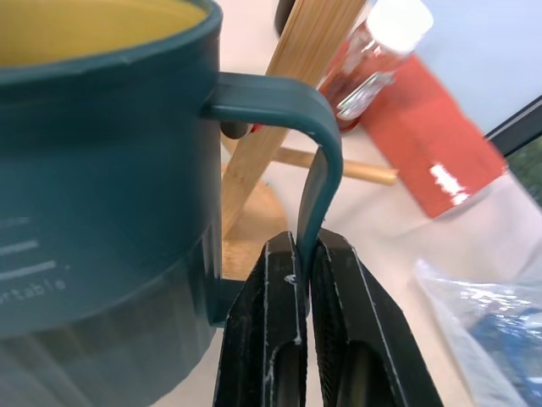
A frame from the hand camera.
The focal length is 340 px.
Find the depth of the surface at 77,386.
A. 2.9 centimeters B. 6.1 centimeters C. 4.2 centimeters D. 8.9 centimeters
D.

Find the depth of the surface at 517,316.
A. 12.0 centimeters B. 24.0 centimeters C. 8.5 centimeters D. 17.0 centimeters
B.

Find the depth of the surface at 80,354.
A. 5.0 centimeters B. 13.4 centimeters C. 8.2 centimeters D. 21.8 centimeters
C.

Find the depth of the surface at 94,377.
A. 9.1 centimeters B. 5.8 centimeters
A.

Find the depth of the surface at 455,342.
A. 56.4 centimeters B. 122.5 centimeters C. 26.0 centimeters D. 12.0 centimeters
C.

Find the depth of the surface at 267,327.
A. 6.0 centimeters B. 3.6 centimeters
A.

